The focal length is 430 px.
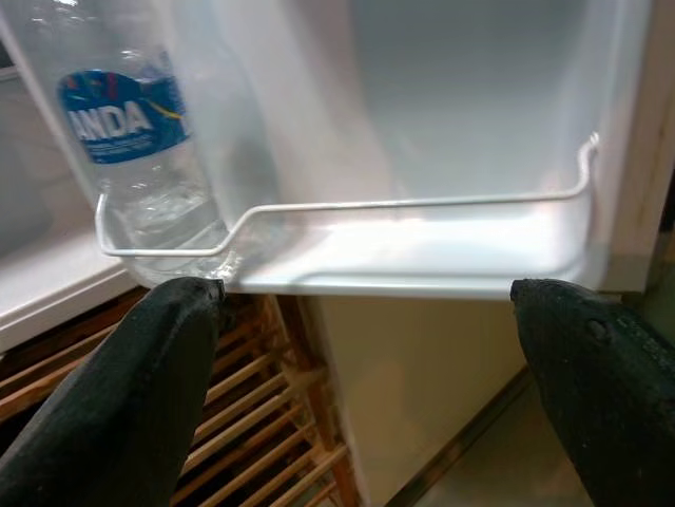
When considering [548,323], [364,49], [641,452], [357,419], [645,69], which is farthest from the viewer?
[357,419]

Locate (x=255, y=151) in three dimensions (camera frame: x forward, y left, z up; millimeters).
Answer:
(263, 51, 58)

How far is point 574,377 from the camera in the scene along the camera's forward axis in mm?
77

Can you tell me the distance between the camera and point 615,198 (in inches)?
7.29

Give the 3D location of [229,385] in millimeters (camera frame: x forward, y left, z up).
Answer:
(514, 131, -167)

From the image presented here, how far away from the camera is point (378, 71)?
224 millimetres

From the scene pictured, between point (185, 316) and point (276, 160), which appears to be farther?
point (276, 160)

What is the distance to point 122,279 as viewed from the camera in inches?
15.57

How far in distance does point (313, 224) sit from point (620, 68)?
0.173 meters

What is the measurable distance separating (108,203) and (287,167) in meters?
0.107

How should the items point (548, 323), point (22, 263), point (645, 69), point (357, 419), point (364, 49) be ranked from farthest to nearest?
point (357, 419) > point (22, 263) > point (364, 49) > point (645, 69) > point (548, 323)

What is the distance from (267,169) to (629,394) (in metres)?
0.232

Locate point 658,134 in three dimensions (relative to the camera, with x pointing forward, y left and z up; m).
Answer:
(0.185, -0.138, 0.048)

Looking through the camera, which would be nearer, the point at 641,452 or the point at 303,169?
the point at 641,452

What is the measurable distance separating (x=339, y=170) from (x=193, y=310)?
18.6 cm

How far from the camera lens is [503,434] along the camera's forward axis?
84.6 cm

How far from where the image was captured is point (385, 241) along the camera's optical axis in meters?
0.253

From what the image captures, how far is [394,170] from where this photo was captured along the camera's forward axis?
244 millimetres

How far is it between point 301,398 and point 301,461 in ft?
0.421

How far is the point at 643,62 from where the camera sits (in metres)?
0.158

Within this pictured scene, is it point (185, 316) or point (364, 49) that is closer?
point (185, 316)

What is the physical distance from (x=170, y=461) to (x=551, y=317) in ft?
0.242

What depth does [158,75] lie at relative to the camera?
0.230 m
